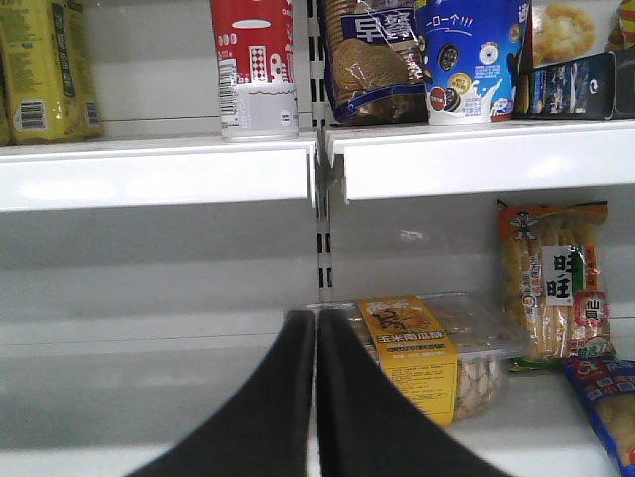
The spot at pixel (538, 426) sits 47.5 cm from the camera.
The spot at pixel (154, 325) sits 67.1 cm from the camera.
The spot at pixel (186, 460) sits 6.0 cm from the camera.
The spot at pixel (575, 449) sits 44.6 cm from the camera.
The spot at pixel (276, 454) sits 6.2 cm from the camera.
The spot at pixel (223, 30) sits 32.0 cm from the camera.
